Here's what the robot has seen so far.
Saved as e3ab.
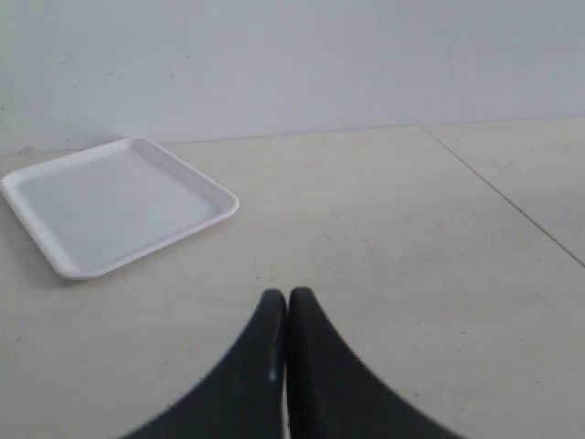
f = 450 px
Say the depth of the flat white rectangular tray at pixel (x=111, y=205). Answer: 517 millimeters
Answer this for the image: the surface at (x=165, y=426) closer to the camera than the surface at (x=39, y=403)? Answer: yes
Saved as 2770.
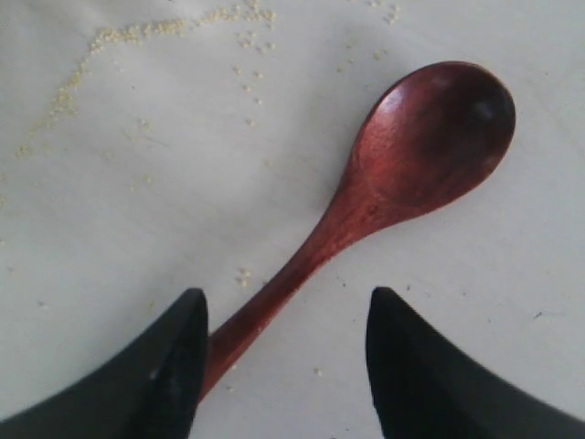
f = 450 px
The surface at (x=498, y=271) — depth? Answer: 154 millimeters
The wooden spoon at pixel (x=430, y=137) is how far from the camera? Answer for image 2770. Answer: 153 millimeters
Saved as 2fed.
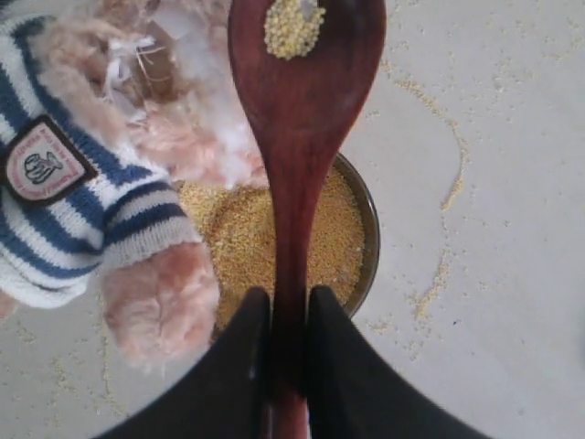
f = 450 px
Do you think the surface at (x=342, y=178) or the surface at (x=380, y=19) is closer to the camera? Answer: the surface at (x=380, y=19)
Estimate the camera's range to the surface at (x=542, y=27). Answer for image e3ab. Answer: 682 millimeters
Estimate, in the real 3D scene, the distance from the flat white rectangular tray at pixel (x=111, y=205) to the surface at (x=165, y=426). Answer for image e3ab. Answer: 493 millimeters
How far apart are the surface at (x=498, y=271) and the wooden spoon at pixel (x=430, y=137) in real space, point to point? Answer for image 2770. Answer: 51 millimeters
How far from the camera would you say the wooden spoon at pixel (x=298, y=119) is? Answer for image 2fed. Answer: 104 millimeters
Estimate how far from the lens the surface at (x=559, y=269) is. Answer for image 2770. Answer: 155 millimeters
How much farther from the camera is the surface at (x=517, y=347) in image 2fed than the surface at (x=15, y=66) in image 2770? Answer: 163 millimeters
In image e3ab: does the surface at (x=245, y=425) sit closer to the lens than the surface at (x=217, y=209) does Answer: yes
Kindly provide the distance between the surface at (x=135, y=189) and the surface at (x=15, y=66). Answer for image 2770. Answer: 61 millimeters
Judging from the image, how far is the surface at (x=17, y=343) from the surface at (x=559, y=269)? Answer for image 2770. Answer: 184 millimeters
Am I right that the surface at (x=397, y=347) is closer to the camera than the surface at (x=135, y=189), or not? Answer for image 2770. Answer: yes
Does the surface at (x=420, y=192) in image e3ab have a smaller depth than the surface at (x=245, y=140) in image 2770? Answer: no
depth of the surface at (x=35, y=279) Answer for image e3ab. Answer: 412 millimeters
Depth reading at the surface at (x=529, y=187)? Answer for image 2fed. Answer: 324 millimeters
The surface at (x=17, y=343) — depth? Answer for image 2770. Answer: 150 millimeters
